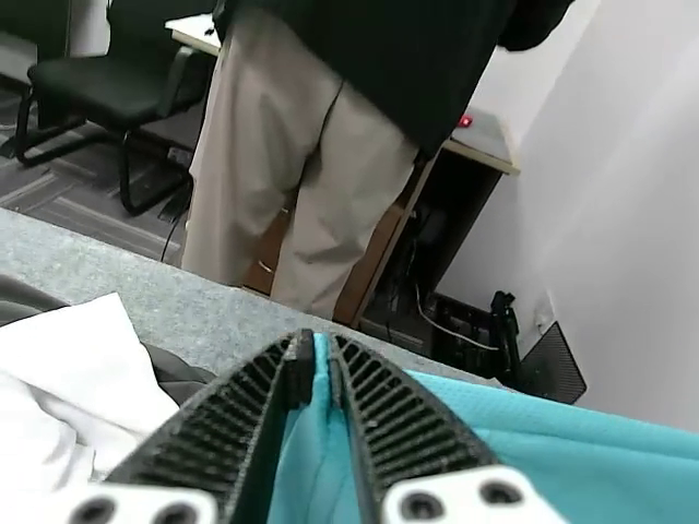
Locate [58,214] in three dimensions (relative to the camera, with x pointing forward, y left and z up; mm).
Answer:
(1644, 917, 133)

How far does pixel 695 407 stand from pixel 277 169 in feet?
2.77

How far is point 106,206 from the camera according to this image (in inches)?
68.73

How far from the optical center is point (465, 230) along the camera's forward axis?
5.229 ft

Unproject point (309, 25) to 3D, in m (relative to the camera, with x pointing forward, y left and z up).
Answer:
(0.678, 0.037, 0.312)

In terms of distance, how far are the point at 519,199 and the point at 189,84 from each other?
1.15 m

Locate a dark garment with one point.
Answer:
(180,376)

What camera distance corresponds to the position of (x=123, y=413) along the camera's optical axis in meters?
0.40

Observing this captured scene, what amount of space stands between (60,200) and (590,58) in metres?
1.70

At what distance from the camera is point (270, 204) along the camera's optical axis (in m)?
0.89

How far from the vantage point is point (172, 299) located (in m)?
0.56

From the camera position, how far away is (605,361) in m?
1.11

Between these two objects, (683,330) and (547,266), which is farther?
(547,266)

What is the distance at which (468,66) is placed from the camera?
70.2cm

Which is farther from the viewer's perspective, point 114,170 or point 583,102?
point 114,170

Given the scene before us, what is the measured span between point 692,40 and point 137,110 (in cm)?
147.5

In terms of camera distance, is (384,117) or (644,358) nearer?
(384,117)

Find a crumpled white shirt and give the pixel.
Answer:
(64,382)

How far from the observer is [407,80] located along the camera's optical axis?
27.77 inches
